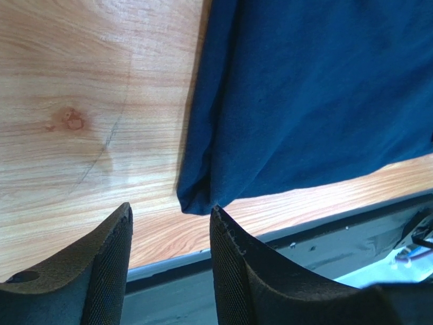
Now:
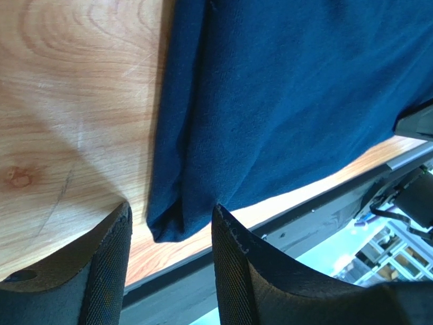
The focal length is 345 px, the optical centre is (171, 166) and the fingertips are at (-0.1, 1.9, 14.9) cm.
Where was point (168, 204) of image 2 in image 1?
[197, 175]
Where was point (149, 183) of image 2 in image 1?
[182, 153]
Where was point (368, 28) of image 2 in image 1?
[394, 20]
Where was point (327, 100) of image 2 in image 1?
[357, 95]
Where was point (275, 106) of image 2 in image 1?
[302, 84]
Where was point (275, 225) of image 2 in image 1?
[306, 235]
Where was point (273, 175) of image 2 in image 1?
[301, 164]
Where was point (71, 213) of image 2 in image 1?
[111, 167]
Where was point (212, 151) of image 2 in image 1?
[240, 120]
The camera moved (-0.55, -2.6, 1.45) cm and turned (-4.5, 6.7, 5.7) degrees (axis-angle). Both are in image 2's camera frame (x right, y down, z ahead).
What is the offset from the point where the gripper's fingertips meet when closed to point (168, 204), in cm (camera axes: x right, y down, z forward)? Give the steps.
Same point in image 1: (197, 175)
Lens distortion: small
With the camera's turn undone = (197, 175) rotated by (4.5, -6.7, -5.7) degrees = (156, 147)
Disparity in y = 147 - 204 = -57 px
Pixels from centre = 147 - 166 = -19 px
Depth = (focal length * move down - pixels from centre * move ahead) / disparity = (345 * (-2.6) - (-19) * 1.45) / (-57) = (-897 - (-27.55)) / (-57) = -869.45 / (-57) = 15.3 cm
Right of the camera = (x - centre x) * depth / focal length = (168 - 171) * 15.3 / 345 = -0.1 cm
Down from the camera = (y - centre y) * depth / focal length = (204 - 166) * 15.3 / 345 = 1.7 cm
From the fingertips = (right, down, depth) - fingertips = (-0.1, 1.7, 15.3) - (-0.1, 1.9, 14.9) = (0.0, -0.2, 0.4) cm
Between the fingers? yes
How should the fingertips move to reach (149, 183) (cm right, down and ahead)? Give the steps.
Same point in image 1: (182, 153)
Lens distortion: small
With the camera's turn undone = (182, 153) rotated by (4.5, -6.7, -5.7) degrees = (139, 127)
Disparity in y = 127 - 183 = -56 px
Pixels from centre = 127 - 166 = -39 px
Depth = (focal length * move down - pixels from centre * move ahead) / disparity = (345 * (-2.6) - (-39) * 1.45) / (-56) = (-897 - (-56.55)) / (-56) = -840.45 / (-56) = 15.0 cm
Right of the camera = (x - centre x) * depth / focal length = (149 - 171) * 15.0 / 345 = -1.0 cm
Down from the camera = (y - centre y) * depth / focal length = (183 - 166) * 15.0 / 345 = 0.7 cm
From the fingertips = (right, down, depth) - fingertips = (-1.0, 0.7, 15.0) - (-0.1, 1.9, 14.9) = (-0.9, -1.2, 0.1) cm
Between the fingers? maybe
